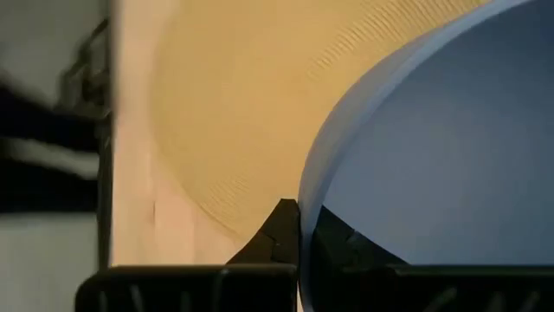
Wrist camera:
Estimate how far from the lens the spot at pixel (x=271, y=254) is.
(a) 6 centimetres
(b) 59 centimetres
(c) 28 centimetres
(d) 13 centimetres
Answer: (a)
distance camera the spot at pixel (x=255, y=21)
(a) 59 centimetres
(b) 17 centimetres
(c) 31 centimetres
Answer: (c)
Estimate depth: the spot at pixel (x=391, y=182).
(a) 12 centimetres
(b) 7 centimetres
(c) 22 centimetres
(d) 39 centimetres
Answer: (a)
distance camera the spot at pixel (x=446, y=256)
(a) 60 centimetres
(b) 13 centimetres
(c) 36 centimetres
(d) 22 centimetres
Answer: (b)
